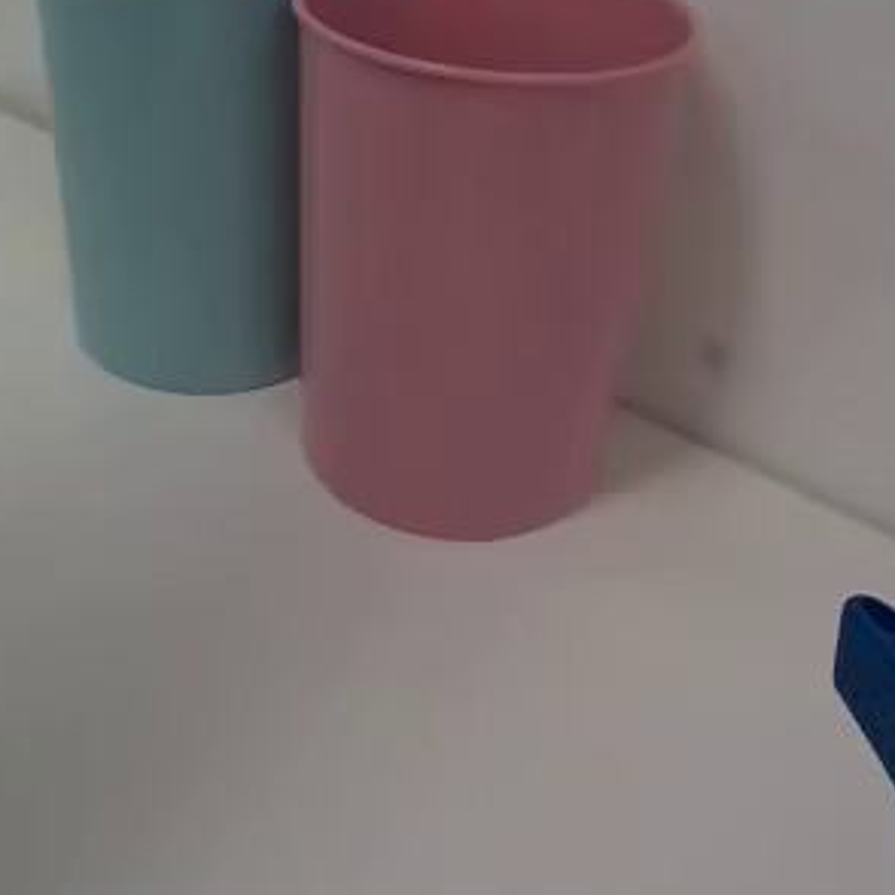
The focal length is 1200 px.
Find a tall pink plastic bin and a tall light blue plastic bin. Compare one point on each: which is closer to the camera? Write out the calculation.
Tall pink plastic bin: at (479, 193), depth ~ 44.2 cm
Tall light blue plastic bin: at (168, 50), depth ~ 51.5 cm
Comparison: 44.2 < 51.5
Closer to the camera: tall pink plastic bin
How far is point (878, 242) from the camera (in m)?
0.514
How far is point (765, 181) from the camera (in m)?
0.536
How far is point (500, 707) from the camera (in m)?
0.459
